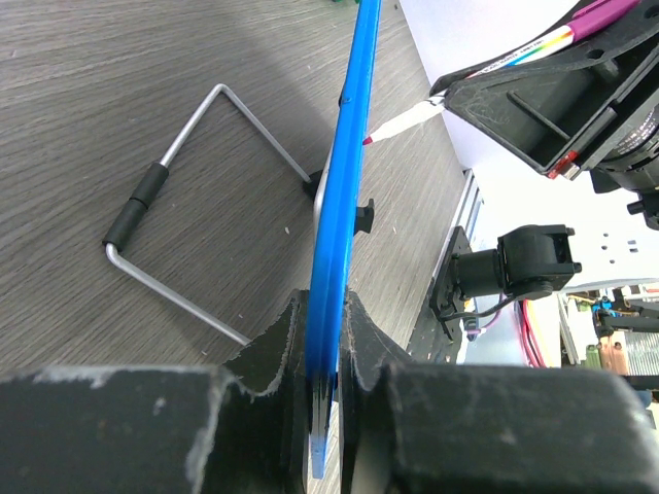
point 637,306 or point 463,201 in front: Point 463,201.
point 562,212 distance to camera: 781 millimetres.
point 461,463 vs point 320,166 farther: Point 320,166.
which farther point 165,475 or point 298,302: Point 298,302.
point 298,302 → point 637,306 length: 1598 millimetres.
